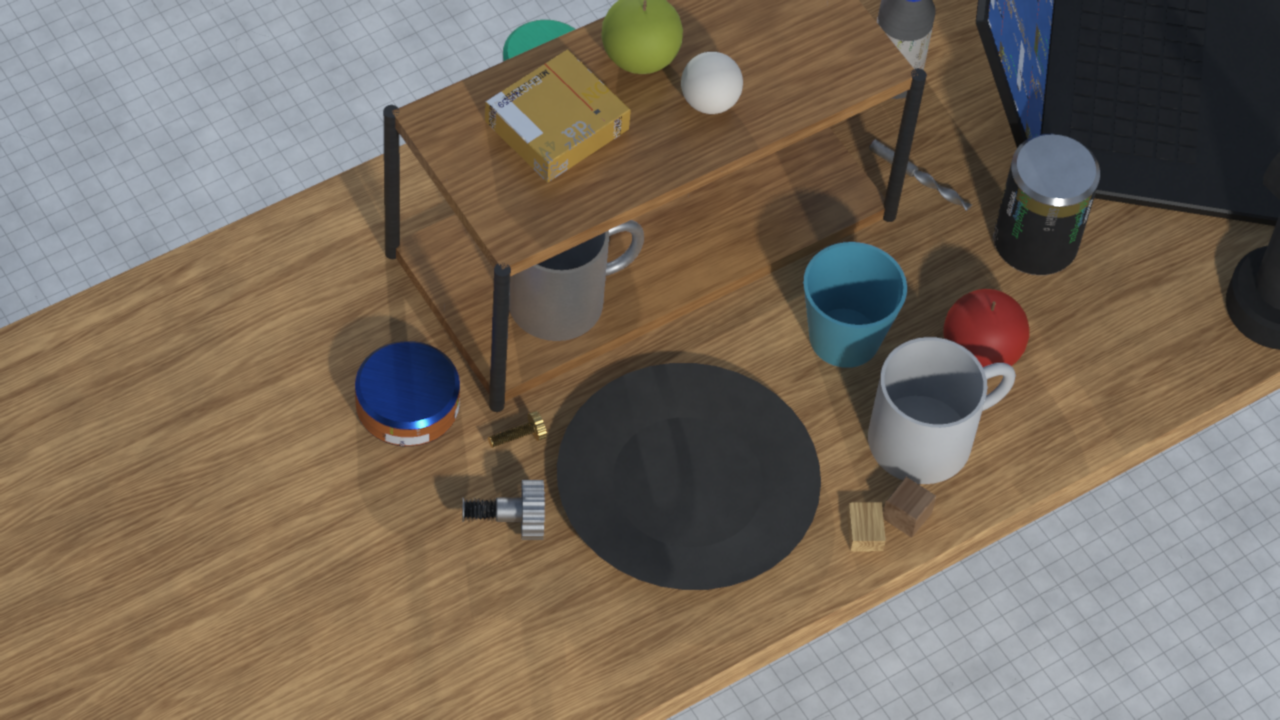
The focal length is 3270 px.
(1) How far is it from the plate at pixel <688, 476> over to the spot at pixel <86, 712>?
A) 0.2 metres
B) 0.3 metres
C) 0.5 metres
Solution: C)
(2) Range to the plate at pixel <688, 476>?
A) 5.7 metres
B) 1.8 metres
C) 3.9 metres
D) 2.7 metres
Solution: D)
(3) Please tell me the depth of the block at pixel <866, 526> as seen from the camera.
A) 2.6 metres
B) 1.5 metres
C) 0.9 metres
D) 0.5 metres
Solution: A)
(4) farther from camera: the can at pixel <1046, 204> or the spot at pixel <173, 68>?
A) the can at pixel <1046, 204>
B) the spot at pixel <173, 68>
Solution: B)
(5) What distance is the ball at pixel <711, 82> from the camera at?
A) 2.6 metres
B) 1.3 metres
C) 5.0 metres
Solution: A)
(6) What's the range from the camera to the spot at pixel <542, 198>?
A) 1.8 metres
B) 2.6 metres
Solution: B)
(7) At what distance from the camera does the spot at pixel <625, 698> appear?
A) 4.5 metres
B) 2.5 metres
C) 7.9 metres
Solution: B)
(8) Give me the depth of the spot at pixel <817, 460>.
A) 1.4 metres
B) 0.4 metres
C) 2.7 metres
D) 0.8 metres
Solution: C)
